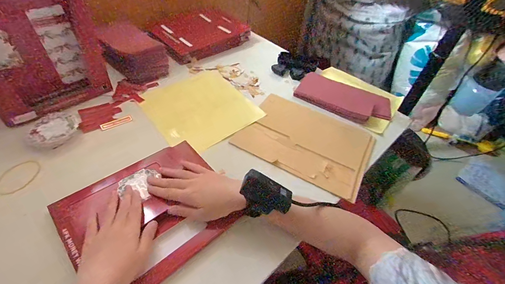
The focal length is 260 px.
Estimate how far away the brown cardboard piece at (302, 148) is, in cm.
53.9
